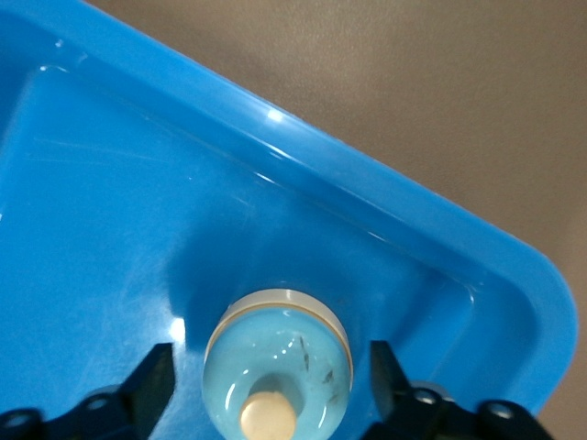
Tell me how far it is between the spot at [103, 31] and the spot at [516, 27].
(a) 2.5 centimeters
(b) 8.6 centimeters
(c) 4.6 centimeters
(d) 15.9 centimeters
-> (d) 15.9 centimeters
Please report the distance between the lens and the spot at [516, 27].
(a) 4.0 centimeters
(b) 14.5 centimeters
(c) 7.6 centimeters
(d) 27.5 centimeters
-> (b) 14.5 centimeters
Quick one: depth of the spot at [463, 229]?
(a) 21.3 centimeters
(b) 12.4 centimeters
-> (b) 12.4 centimeters
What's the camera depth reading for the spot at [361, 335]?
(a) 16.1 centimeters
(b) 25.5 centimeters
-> (a) 16.1 centimeters
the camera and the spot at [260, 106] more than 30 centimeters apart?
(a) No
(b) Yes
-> (a) No
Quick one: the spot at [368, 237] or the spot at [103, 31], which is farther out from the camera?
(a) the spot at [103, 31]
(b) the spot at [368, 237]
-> (b) the spot at [368, 237]
